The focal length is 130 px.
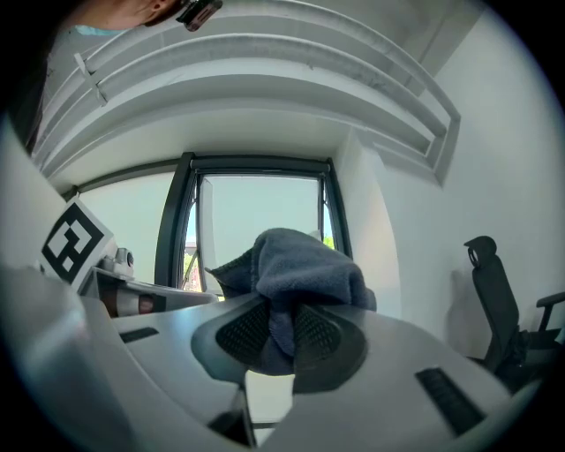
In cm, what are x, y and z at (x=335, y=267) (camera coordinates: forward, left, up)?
(9.0, -3.7, -3.0)

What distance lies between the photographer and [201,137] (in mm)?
582

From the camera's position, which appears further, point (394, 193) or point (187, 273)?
point (187, 273)

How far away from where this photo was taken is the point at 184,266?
58.1 cm

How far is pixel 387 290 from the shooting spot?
1.245 ft

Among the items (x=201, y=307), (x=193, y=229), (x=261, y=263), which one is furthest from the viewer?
(x=193, y=229)

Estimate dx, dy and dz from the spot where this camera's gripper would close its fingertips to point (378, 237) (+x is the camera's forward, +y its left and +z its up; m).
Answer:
(0.344, -0.376, 0.009)

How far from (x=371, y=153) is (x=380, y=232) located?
14.76 inches

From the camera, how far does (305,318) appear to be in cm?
8.0

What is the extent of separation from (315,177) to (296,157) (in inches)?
6.93

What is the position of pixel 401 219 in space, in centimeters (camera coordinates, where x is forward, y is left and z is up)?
(42.8, -47.1, 2.5)

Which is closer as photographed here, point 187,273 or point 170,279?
point 170,279

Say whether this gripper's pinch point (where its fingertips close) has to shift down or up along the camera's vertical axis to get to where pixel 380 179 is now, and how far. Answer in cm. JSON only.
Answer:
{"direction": "up", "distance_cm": 24.4}

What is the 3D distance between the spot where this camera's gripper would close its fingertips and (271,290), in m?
0.022

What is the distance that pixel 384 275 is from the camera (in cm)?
40.3

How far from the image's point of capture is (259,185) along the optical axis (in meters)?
0.836

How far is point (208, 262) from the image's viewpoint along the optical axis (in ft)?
2.536

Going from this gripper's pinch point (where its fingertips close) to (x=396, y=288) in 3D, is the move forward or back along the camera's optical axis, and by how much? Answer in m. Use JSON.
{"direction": "forward", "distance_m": 0.239}

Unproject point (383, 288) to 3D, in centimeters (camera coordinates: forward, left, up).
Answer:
(39.7, -37.2, -23.2)

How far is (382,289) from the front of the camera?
0.400m

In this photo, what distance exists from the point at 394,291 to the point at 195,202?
105.0 centimetres

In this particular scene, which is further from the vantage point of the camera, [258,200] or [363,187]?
[258,200]

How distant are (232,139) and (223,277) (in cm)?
77.1

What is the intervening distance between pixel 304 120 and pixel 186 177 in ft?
2.272

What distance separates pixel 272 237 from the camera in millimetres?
113

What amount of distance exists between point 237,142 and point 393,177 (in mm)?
831

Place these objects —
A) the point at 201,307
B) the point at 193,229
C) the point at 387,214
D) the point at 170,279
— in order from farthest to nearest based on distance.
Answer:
1. the point at 193,229
2. the point at 170,279
3. the point at 387,214
4. the point at 201,307
